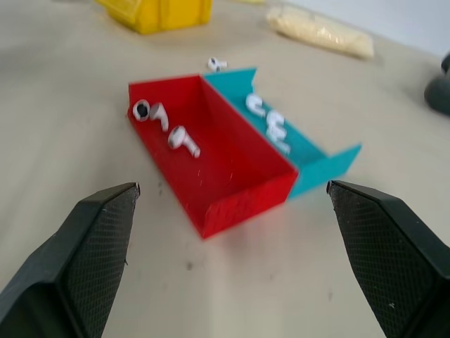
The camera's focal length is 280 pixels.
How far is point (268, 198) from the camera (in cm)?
20.2
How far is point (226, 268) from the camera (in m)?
0.186
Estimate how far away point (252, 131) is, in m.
0.231
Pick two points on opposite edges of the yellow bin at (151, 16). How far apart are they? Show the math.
Real size ≈ 16.2 cm
Opposite edges: (112, 16), (209, 16)
Size in pixels = 209 - 112 = 97 px
